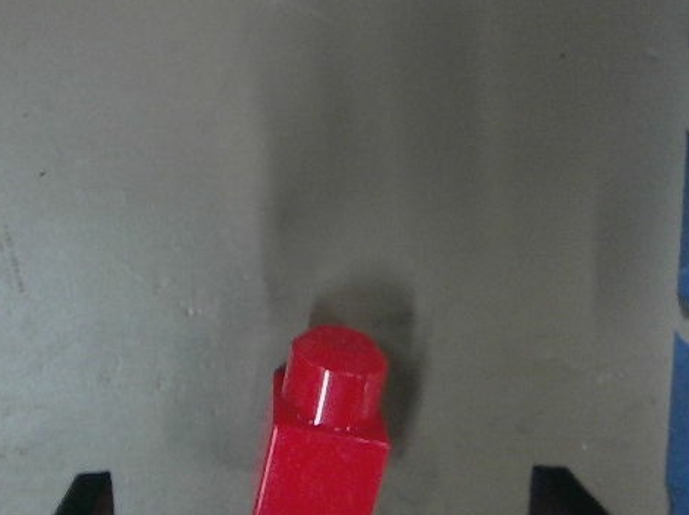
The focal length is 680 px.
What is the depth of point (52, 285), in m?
0.197
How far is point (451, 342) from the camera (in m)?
0.201
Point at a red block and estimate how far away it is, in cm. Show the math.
Pixel: (328, 445)
Opposite edges: (271, 431), (389, 450)
Apparent span = √((389 − 271)² + (450 − 431)²) = 120 px
Actual span ≈ 3.1 cm
Depth = focal length × actual span / apparent span = 680 × 3.1 / 120 = 17.6 cm
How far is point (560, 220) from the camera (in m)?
0.190
